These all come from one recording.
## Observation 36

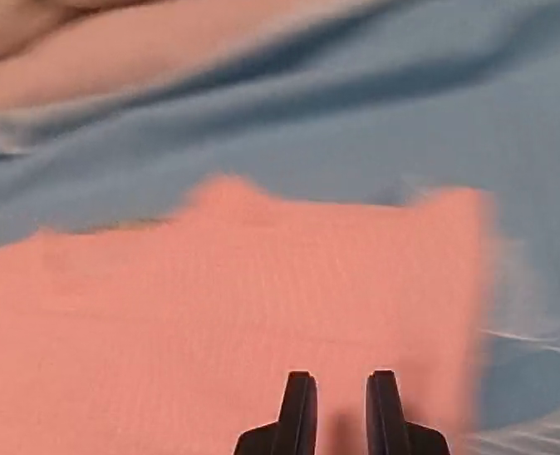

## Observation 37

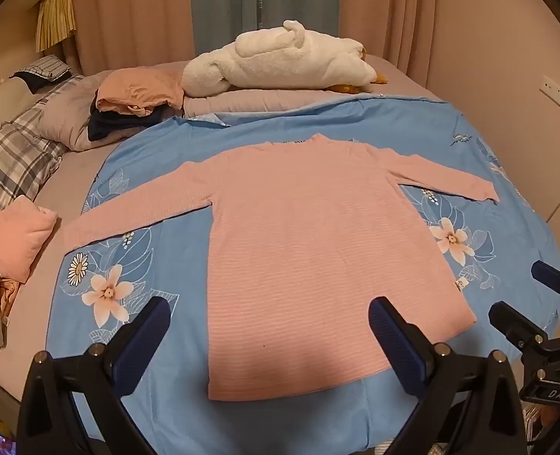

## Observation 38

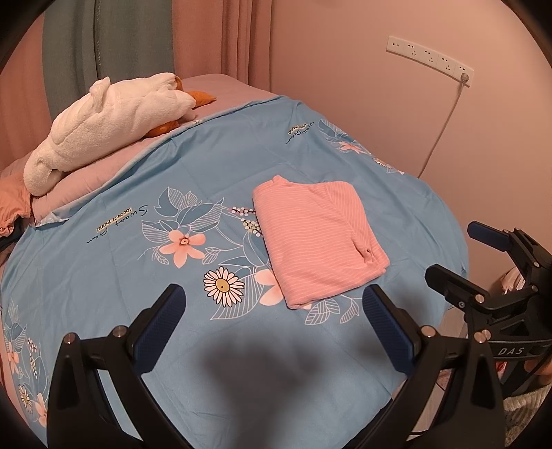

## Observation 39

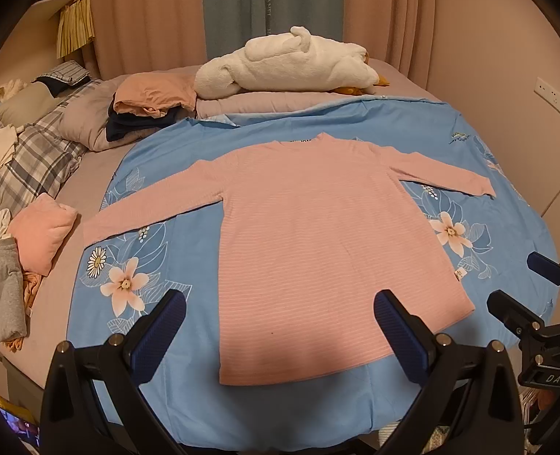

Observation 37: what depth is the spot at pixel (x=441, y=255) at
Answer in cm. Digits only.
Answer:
31.4
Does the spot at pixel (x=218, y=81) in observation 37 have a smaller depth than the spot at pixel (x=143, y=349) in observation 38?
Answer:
no
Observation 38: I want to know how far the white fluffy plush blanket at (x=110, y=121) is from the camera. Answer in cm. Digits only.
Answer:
34.5
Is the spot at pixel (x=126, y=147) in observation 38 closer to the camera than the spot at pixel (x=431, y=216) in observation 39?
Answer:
no
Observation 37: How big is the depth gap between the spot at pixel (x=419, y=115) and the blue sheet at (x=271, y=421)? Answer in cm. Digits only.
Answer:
39.8
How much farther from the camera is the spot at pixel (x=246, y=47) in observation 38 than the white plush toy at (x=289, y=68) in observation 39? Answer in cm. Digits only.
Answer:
50.9
